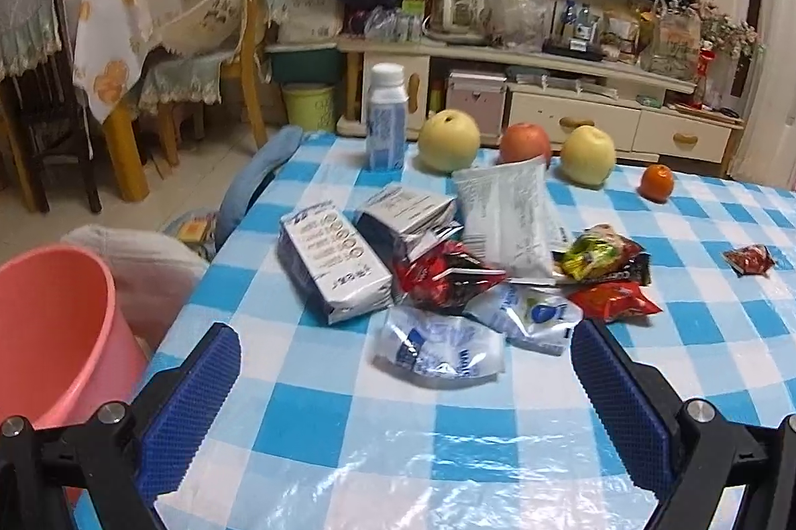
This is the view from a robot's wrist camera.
Is the 20 cm opening of the gripper wide enough for the fruit at (449, 139)?
=> Yes.
What camera-frame translation would place the fruit at (449, 139) exactly where the white bottle at (385, 102) is (left/right, up/down, forward/back)?
=> 7.9 cm to the left; 4.1 cm up; 2.3 cm back.
